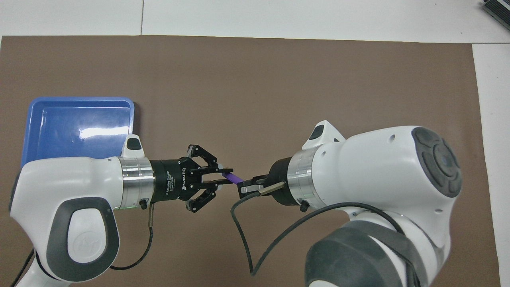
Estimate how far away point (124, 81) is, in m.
0.901
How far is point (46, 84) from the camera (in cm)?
90.0
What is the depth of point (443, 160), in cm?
25.7
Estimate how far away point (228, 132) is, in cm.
89.0
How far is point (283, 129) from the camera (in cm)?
89.1
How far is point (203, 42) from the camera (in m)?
0.929
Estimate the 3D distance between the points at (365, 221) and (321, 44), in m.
0.779
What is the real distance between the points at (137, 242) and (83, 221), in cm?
51.2
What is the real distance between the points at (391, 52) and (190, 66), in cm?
68.6
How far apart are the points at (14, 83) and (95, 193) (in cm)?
80.0
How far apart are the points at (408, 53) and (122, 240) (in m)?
1.108
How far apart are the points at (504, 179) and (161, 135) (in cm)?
111.3
